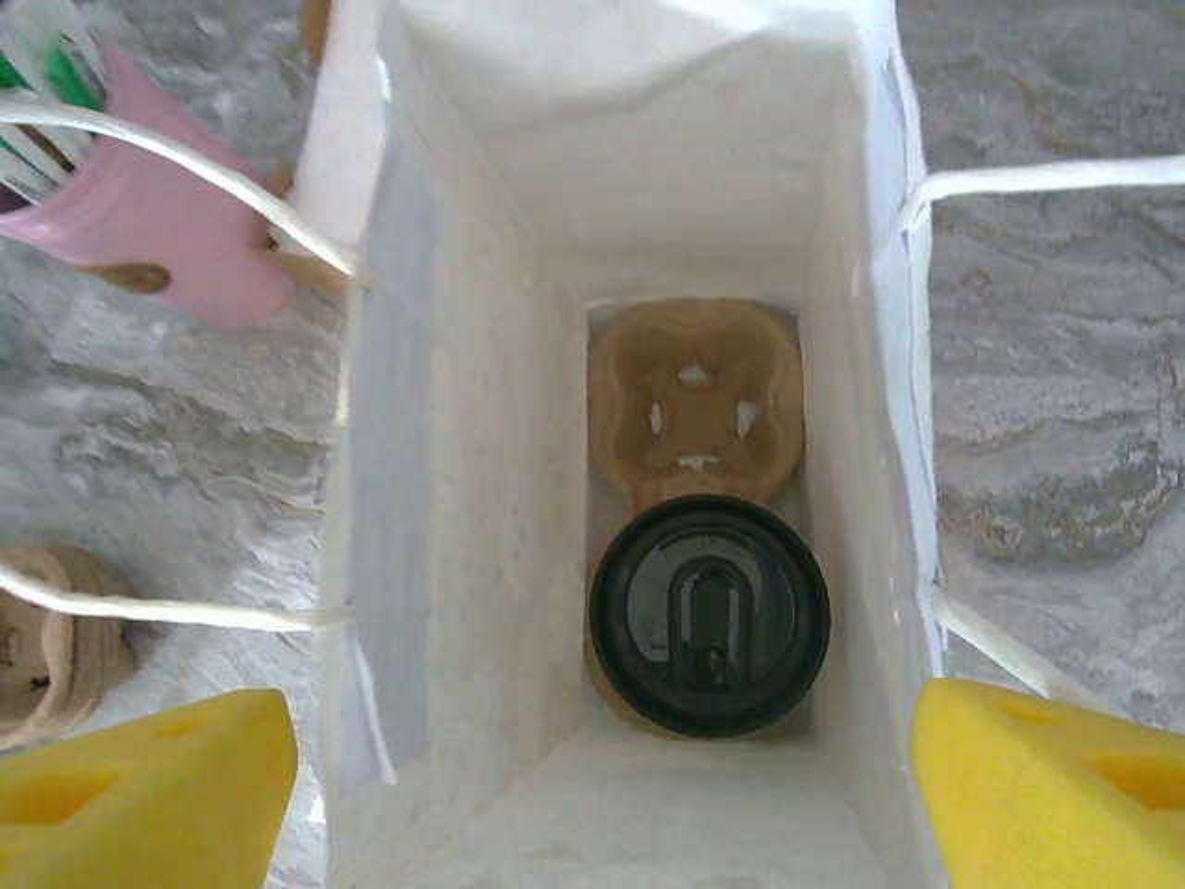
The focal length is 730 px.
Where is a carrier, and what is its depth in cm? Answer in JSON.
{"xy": [695, 397], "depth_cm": 40.8}
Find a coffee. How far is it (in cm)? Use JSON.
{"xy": [708, 617], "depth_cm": 25.8}
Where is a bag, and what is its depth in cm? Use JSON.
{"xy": [447, 465], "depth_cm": 20.9}
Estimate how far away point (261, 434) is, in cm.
46.2
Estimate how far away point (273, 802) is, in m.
0.089
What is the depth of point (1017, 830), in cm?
7.2
